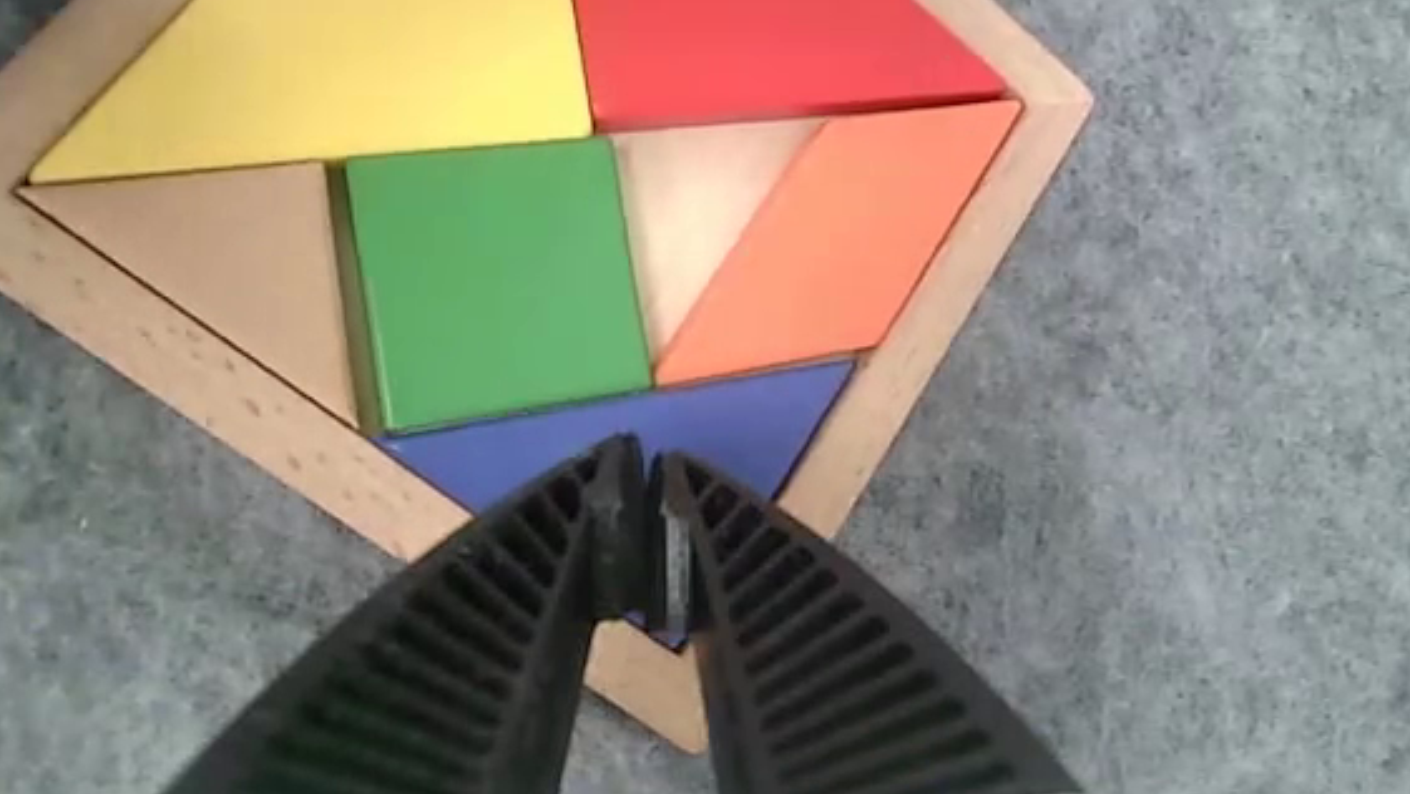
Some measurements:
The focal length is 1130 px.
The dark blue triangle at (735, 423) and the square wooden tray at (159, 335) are 7.5 centimeters apart.
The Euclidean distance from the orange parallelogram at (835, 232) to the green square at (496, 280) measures 5.1 centimeters.
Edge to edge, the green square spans 3.6 centimeters.
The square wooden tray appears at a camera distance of 13.9 centimeters.
